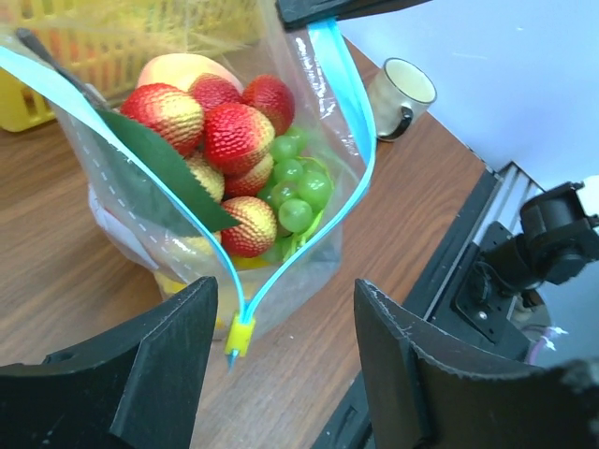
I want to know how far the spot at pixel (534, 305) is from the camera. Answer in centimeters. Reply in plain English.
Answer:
In camera coordinates, the spot at pixel (534, 305) has a depth of 49.2 cm.
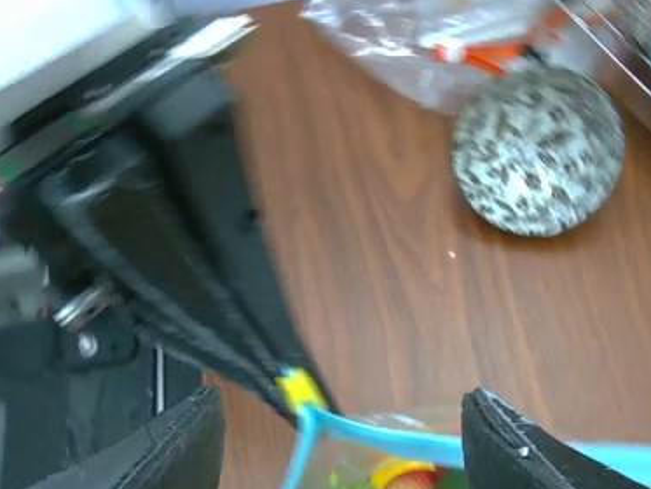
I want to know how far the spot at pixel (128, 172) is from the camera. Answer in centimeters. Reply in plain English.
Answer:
In camera coordinates, the spot at pixel (128, 172) has a depth of 17.0 cm.
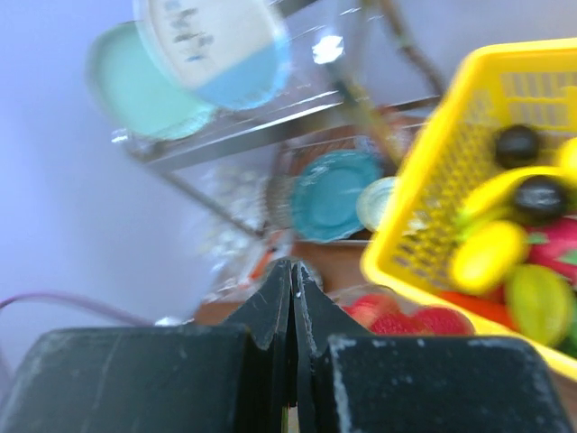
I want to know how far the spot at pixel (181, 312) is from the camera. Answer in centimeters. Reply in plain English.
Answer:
In camera coordinates, the spot at pixel (181, 312) has a depth of 92.2 cm.
